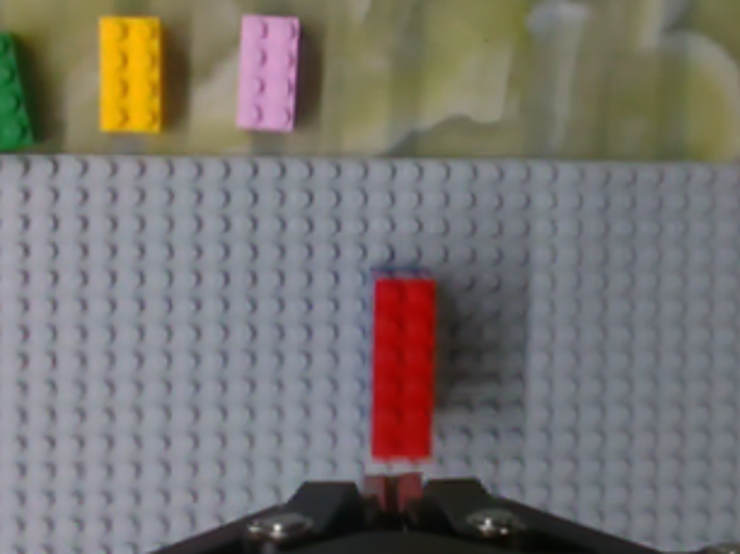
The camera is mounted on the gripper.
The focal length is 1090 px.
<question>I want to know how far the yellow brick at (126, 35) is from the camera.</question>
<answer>about 300 mm</answer>
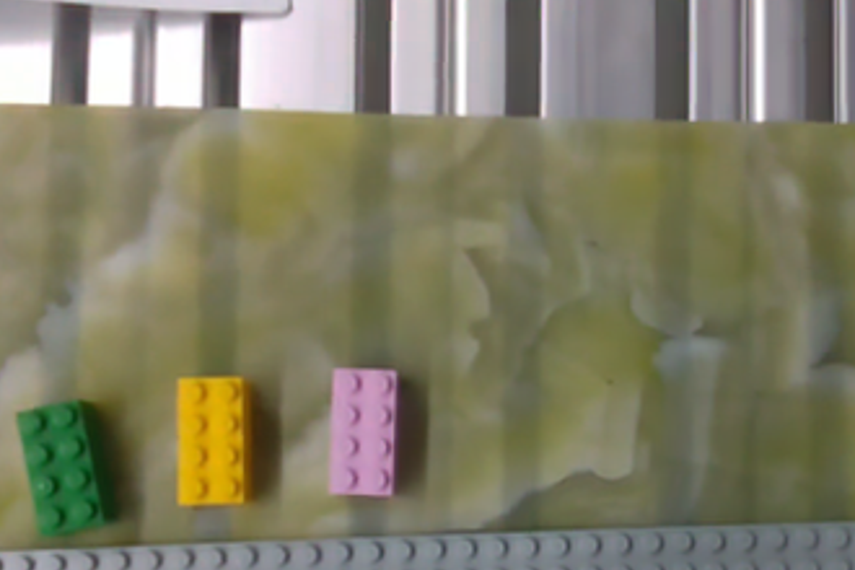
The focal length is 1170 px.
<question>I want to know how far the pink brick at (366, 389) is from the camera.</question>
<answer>about 293 mm</answer>
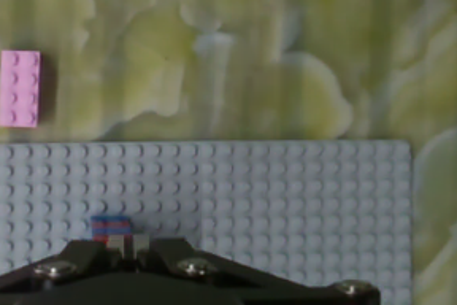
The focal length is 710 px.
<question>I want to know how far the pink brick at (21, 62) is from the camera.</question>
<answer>about 298 mm</answer>
